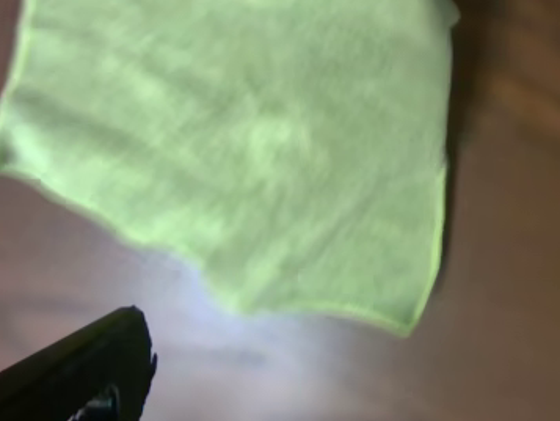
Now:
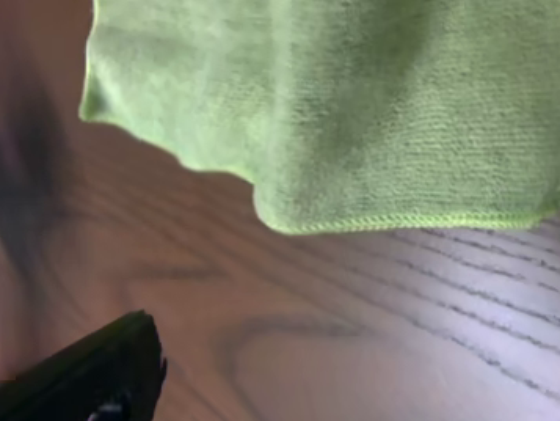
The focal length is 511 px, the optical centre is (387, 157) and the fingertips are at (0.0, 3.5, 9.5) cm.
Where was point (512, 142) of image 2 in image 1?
[390, 277]
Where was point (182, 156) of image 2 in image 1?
[125, 228]
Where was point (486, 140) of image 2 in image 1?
[375, 273]
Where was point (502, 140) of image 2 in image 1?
[385, 275]
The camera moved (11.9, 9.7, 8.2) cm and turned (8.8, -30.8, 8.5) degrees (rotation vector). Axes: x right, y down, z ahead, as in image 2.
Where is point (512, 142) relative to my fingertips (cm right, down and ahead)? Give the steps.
In image 1: (390, 277)
Lens distortion: small
With the camera's turn undone = (390, 277) rotated by (-8.8, 30.8, -8.5) degrees = (736, 370)
Disparity in y = 370 - 142 = 228 px
Pixels from centre = 370 - 157 = 213 px
Depth = (focal length × move down - pixels from centre × move ahead) / disparity = (511 × 9.7 - 213 × 8.2) / 228 = (4956.7 - 1746.6) / 228 = 3210.1 / 228 = 14.1 cm
Right of the camera = (x - centre x) × depth / focal length = (512 - 387) × 14.1 / 511 = 3.4 cm
Down from the camera = (y - centre y) × depth / focal length = (142 - 157) × 14.1 / 511 = -0.4 cm
From the fingertips = (right, down, depth) - fingertips = (3.4, -0.4, 14.1) - (0.0, 3.5, 9.5) = (3.4, -3.9, 4.6) cm
Between the fingers? no
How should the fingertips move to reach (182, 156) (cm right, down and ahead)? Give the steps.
In image 1: (125, 228)
Lens distortion: small
With the camera's turn undone = (125, 228) rotated by (-8.8, 30.8, -8.5) degrees = (433, 316)
Disparity in x = 433 - 182 = 251 px
Pixels from centre = 433 - 387 = 46 px
Depth = (focal length × move right - pixels from centre × move ahead) / disparity = (511 × 11.9 - 46 × 8.2) / 251 = (6080.9 - 377.2) / 251 = 5703.7 / 251 = 22.7 cm
Right of the camera = (x - centre x) × depth / focal length = (182 - 387) × 22.7 / 511 = -9.1 cm
Down from the camera = (y - centre y) × depth / focal length = (156 - 157) × 22.7 / 511 = 0.0 cm
From the fingertips = (right, down, depth) - fingertips = (-9.1, 0.0, 22.7) - (0.0, 3.5, 9.5) = (-9.1, -3.5, 13.2) cm
Between the fingers? no
